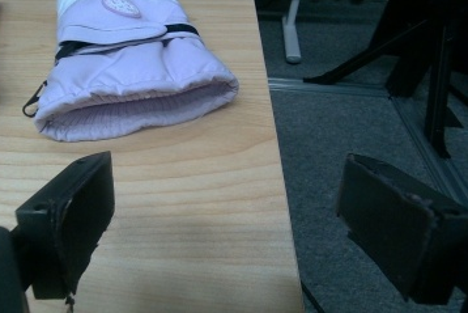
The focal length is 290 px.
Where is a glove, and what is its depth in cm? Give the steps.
Position in the image: (136, 77)
Endpoints: (52, 70), (228, 70)
Size in pixels = 228 - 52 = 176 px
Physical size ≈ 10.5 cm
Depth = focal length · physical size / size in pixels = 290 · 10.5 / 176 = 17.3 cm
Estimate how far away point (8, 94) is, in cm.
20.3
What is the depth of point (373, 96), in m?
1.25
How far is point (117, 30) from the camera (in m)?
0.19
